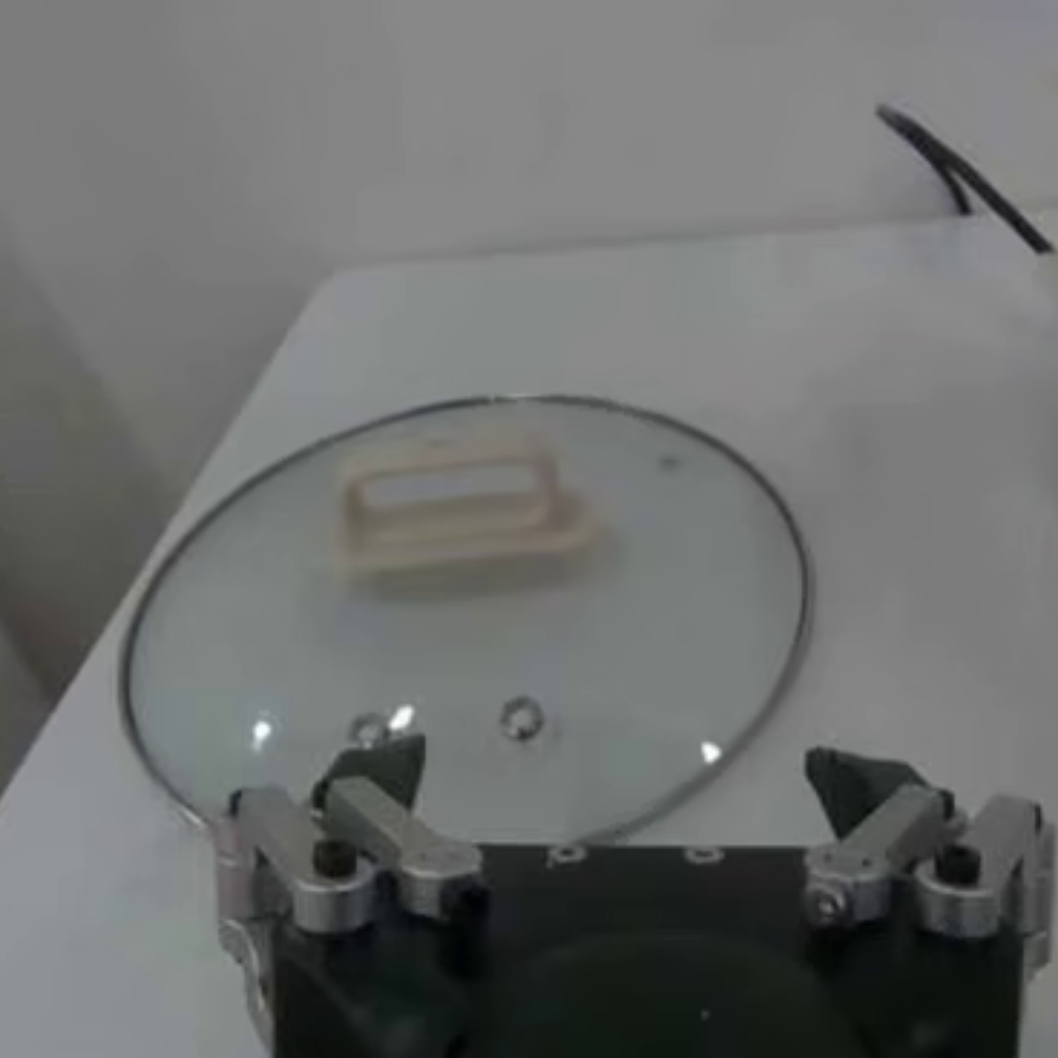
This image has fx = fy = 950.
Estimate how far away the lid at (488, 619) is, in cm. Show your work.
True span ≈ 27.5 cm
Endpoints: (133, 619), (809, 619)
Span in the image = 809 - 133 = 676 px
Depth = focal length * true span / span in the image = 950 * 27.5 / 676 = 38.6 cm
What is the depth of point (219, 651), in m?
0.37
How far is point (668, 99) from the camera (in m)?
0.60
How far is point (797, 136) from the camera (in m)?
0.62
